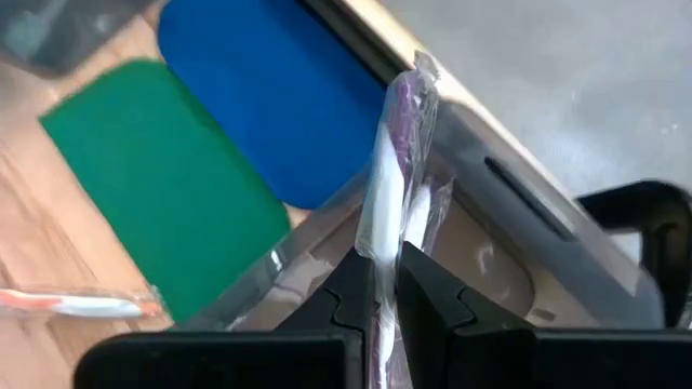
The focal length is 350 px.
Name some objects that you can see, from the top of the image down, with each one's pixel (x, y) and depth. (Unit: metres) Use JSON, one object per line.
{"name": "gray plastic container", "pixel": [42, 37], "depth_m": 0.244}
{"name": "blue mat", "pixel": [302, 109], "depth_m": 0.241}
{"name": "green mat", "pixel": [180, 198], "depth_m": 0.236}
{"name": "gray plastic container", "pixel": [507, 232], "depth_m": 0.210}

